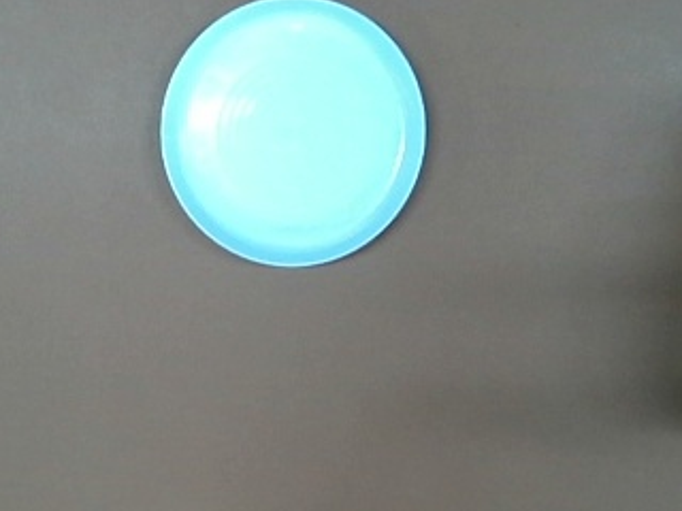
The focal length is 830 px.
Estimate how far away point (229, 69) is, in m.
0.575
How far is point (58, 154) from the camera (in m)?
0.604
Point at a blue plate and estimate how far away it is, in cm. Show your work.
Pixel: (295, 107)
Endpoints: (163, 130), (425, 130)
Size in the image = 425 - 163 = 262 px
Physical size ≈ 18.3 cm
Depth = focal length · physical size / size in the image = 830 · 18.3 / 262 = 58.0 cm
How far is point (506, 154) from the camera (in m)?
0.583
